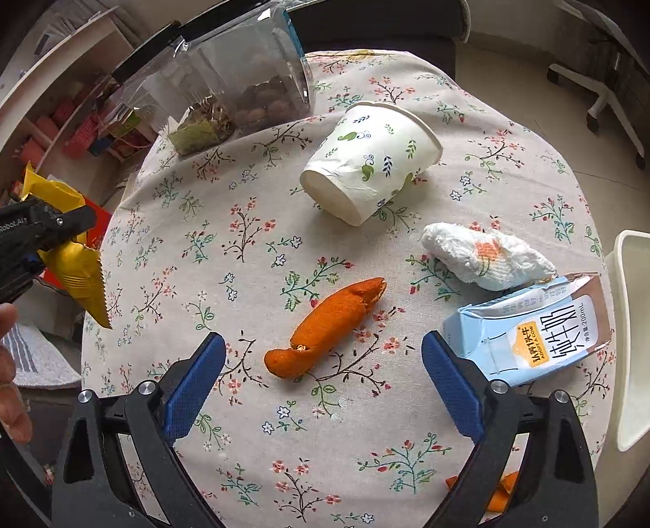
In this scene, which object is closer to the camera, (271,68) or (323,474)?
(323,474)

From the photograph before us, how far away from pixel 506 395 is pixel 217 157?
0.950 feet

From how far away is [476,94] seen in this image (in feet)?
1.749

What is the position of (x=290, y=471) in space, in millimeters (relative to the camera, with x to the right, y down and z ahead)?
(-24, 140, 128)

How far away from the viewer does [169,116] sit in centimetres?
21.0

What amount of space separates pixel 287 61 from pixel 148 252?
245 millimetres

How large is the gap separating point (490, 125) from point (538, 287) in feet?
0.563

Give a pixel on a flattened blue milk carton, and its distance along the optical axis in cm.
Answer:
(531,331), 10.4 cm

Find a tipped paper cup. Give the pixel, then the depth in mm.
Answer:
[371,162], 139 mm

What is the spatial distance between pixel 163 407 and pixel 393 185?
0.526 ft

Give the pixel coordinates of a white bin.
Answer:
[634,327]

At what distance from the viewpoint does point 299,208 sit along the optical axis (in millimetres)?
197

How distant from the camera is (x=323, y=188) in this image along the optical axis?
0.154 metres

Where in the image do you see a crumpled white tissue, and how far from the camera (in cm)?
(486, 257), 12.4 cm

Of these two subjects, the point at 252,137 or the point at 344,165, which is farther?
the point at 252,137

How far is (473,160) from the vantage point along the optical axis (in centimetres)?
17.4

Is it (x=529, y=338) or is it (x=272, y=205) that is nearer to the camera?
(x=529, y=338)

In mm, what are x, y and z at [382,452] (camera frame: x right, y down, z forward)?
(36, 116, 122)

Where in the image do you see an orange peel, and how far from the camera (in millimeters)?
(326, 327), 139 millimeters

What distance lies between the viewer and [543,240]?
138 millimetres

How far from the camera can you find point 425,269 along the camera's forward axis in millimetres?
157

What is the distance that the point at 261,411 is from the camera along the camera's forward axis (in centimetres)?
15.0
